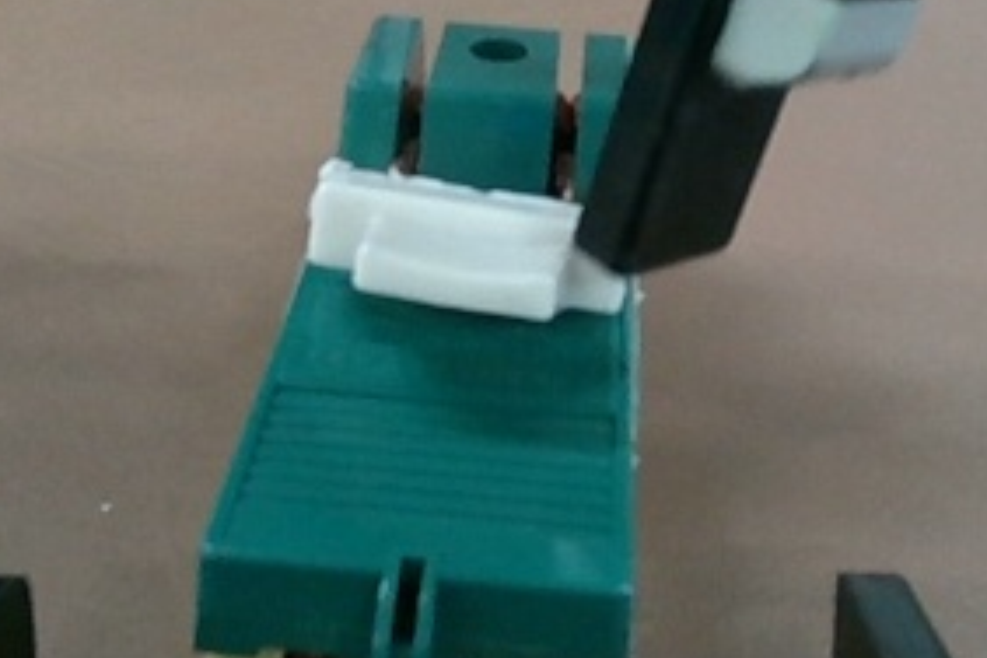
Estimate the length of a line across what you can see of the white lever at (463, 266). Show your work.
Real span ≈ 1.4 cm
Edge pixels: (456, 311), (475, 190)
Span in pixels = √((475 - 456)² + (311 - 190)²) = 122 px
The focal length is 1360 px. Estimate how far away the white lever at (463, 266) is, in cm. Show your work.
Distance = focal length × real span / span in pixels = 1360 × 1.4 / 122 = 15.6 cm
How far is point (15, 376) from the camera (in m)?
0.203
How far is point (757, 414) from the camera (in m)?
0.206
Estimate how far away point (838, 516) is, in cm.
18.6
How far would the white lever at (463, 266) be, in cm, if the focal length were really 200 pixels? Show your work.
Distance = focal length × real span / span in pixels = 200 × 1.4 / 122 = 2.3 cm
